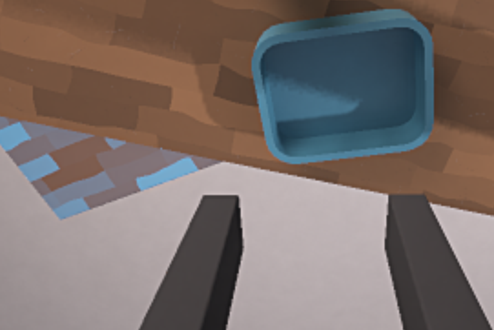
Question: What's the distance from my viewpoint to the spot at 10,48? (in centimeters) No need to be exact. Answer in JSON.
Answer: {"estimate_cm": 34}

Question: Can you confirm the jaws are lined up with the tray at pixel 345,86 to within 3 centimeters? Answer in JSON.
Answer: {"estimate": false}

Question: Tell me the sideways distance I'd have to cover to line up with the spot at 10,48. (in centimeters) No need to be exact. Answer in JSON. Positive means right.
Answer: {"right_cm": -24}

